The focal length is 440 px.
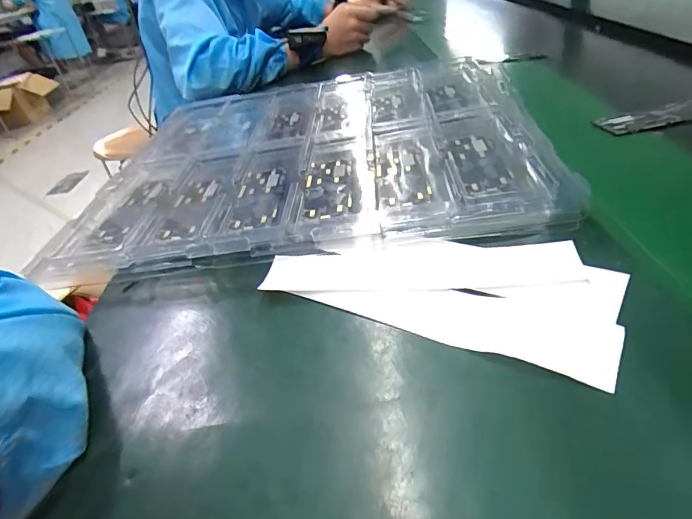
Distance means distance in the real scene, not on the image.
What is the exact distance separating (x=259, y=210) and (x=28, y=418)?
0.239 meters

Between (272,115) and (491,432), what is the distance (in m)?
0.503

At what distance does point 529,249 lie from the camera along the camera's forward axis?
12.22 inches

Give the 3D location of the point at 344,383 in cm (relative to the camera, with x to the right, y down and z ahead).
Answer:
(-0.1, 6.9, 24.4)

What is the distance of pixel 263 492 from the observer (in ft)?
0.670

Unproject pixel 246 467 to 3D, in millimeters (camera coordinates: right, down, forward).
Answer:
(-49, 103, 217)

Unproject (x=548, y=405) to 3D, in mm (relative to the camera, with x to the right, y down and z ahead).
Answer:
(98, 71, 214)

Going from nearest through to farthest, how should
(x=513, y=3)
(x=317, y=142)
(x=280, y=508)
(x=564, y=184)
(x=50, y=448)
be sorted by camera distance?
(x=280, y=508) → (x=50, y=448) → (x=564, y=184) → (x=317, y=142) → (x=513, y=3)

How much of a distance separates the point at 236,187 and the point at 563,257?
306 millimetres

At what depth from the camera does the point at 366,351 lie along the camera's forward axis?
0.258 metres

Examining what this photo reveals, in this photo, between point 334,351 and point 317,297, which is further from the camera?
point 317,297

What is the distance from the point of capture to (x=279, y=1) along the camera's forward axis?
1299 mm

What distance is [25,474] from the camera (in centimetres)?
20.5

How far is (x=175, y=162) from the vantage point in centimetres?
51.0

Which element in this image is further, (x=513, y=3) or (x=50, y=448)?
(x=513, y=3)

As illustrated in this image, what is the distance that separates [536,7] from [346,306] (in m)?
1.011

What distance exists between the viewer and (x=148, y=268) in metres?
0.350

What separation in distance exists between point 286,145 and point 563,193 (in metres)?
0.296

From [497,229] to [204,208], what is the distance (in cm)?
27.1

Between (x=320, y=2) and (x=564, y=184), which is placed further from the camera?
(x=320, y=2)

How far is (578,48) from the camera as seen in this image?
0.807 metres

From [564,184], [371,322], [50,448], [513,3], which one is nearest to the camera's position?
[50,448]

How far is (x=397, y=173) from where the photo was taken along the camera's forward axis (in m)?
0.413
